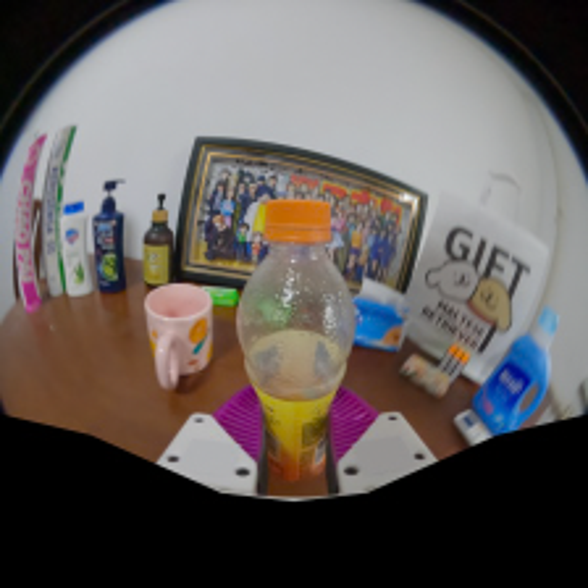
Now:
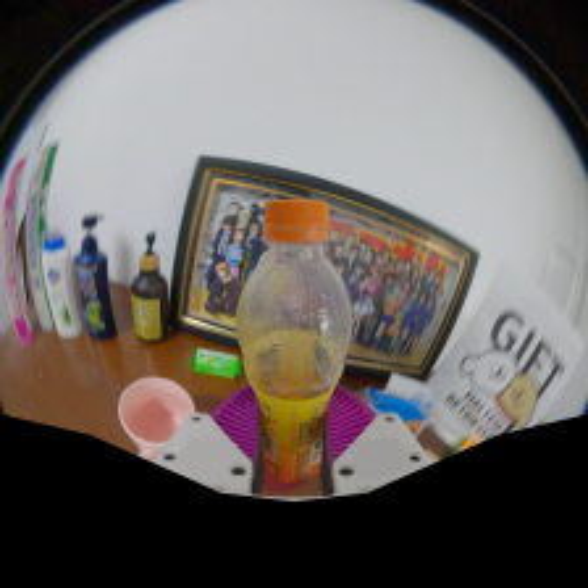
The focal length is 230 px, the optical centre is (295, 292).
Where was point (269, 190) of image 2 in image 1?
[251, 158]
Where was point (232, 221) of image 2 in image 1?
[224, 184]
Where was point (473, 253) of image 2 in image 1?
[423, 196]
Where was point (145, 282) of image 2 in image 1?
[156, 232]
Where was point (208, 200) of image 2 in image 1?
[204, 170]
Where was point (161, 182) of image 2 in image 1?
[160, 163]
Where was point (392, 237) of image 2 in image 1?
[350, 186]
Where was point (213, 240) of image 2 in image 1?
[209, 199]
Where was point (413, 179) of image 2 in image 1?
[364, 144]
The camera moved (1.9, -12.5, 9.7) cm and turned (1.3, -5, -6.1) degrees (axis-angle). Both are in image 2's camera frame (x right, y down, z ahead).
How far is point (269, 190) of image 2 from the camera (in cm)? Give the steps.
Same point in image 1: (251, 158)
Lens distortion: too large to triangulate
Estimated depth ≈ 37.1 cm
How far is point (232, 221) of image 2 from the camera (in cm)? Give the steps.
Same point in image 1: (224, 184)
Lens distortion: too large to triangulate
Estimated depth ≈ 39.0 cm
